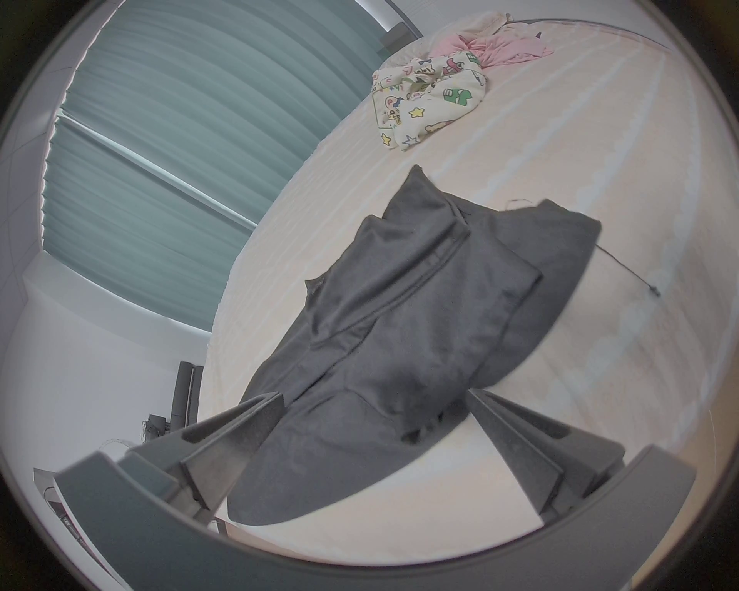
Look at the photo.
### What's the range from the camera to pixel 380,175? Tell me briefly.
The camera is 29.8 cm from pixel 380,175.

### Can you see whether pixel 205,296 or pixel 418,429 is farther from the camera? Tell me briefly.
My answer is pixel 205,296.

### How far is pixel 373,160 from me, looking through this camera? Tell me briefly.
The camera is 34.5 cm from pixel 373,160.

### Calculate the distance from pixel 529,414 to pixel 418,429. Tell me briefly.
That's roughly 7.9 cm.

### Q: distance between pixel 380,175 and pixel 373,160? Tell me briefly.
8.3 cm

